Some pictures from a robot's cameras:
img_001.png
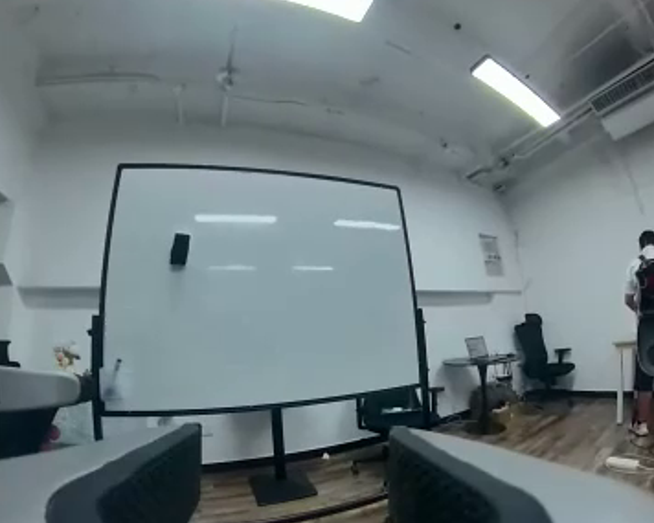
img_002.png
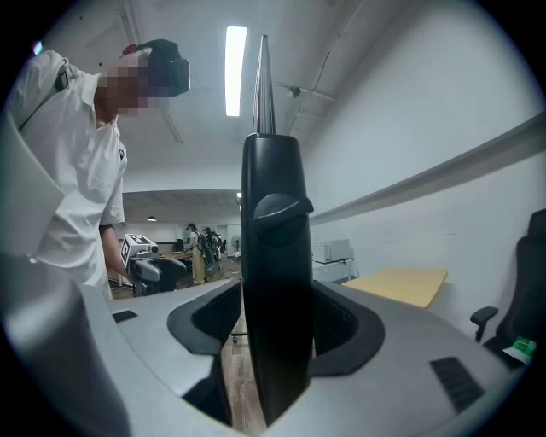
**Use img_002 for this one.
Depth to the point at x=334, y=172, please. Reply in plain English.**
6.0 feet from the camera.

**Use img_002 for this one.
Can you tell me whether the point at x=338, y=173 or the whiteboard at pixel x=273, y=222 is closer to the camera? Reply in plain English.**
The whiteboard at pixel x=273, y=222, I think.

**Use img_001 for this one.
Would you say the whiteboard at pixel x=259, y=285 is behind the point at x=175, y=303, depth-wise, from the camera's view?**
yep

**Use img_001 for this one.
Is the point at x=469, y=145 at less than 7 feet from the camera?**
nope

